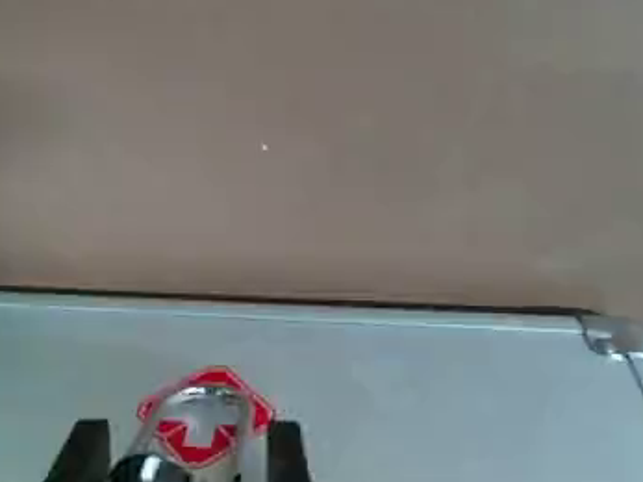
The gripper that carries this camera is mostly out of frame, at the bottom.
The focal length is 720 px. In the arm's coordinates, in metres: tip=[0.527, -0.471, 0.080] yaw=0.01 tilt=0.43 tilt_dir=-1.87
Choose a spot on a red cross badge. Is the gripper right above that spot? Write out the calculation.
Red cross badge: at (204, 412)
Going straight down, the gripper lands at: (195, 444)
Offset right in the image ≈ 0.000 m
Offset up in the image ≈ 0.001 m
Image right, in the arm's axes = (cos(yaw), sin(yaw)) = (cos(0.01), sin(0.01)) = (1.000, 0.010)
Image up, in the arm's axes = (-sin(yaw), cos(yaw)) = (-0.010, 1.000)
Move = offset right · image right + offset up · image up = 0.000 · (1.000, 0.010) + 0.001 · (-0.010, 1.000) = (0.000, 0.001) m
New position = tip + move = (0.527, -0.471) + (0.000, 0.001) = (0.527, -0.470) m
Distance to move = √(0.000² + 0.001²) = 0.001 m
Lined up (within 0.02 m)? 0.001 < 0.02, so yes
